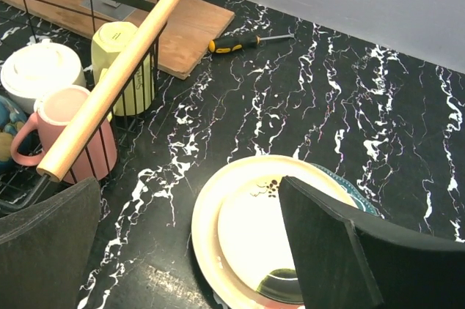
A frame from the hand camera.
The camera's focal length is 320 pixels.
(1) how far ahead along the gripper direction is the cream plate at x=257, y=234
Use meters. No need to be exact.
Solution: 0.07 m
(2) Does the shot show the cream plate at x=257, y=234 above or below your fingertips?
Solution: below
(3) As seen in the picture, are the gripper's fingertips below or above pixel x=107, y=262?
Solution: above
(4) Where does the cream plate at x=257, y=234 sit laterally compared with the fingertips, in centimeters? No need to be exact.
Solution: right: 8 cm
